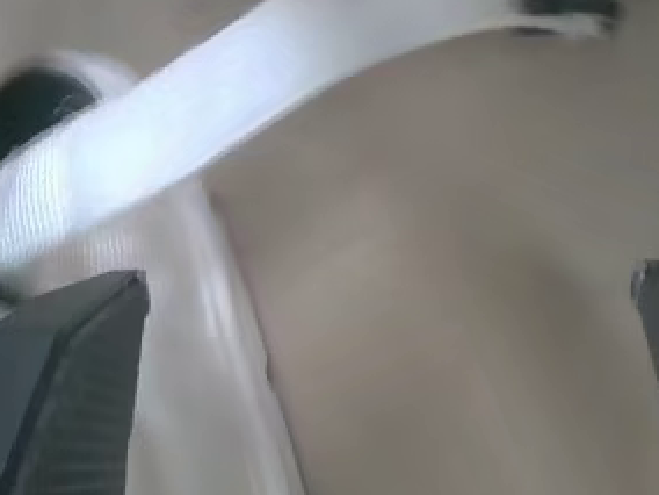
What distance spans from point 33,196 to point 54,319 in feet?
0.209

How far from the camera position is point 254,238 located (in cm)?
16.9

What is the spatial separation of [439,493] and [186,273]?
6.8 centimetres

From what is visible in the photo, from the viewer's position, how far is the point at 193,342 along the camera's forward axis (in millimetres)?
170

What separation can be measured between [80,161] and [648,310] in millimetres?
83

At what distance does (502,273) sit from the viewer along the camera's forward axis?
5.22 inches

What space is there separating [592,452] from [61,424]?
0.244 ft

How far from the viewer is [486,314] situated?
0.438 ft

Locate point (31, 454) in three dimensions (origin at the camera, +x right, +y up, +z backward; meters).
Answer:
(-0.021, -0.015, -0.064)

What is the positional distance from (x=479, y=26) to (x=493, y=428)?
0.057 m

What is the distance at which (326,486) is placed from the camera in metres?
0.149

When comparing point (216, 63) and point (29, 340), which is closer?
point (29, 340)

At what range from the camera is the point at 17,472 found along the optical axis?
2.45 inches

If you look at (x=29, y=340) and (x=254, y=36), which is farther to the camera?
(x=254, y=36)

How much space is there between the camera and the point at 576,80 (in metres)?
0.128

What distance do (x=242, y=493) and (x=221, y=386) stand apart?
20 millimetres

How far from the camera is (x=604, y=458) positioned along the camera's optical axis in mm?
117

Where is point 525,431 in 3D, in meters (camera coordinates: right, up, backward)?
(0.027, -0.025, -0.126)

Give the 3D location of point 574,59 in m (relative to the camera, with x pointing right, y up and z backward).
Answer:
(0.034, 0.026, -0.129)

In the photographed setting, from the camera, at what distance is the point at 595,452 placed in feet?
0.387
